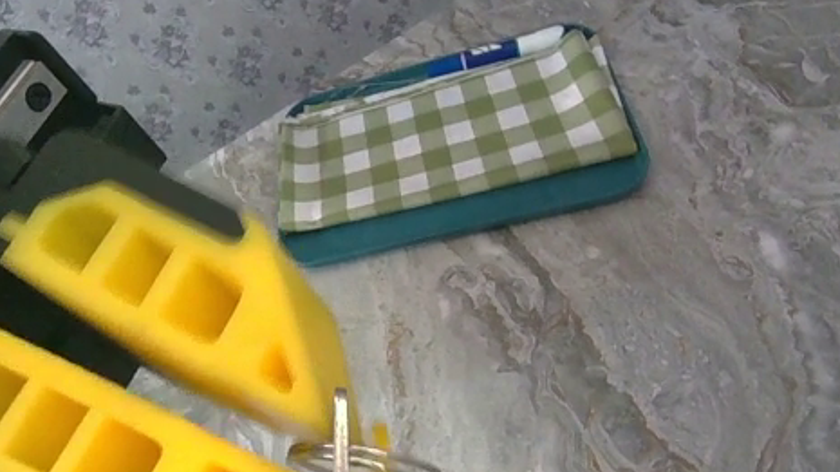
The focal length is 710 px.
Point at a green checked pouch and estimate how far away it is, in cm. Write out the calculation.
Position in the image: (535, 114)
Edge pixels: (280, 170), (614, 90)
Size in the image = sqrt((614 - 280)^2 + (170 - 90)^2) = 343 px
Real size: about 30.0 cm
Depth = focal length * real size / size in the image = 710 * 30.0 / 343 = 62.1 cm
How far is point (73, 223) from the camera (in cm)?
11.5
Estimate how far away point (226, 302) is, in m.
0.114
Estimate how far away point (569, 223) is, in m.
0.539
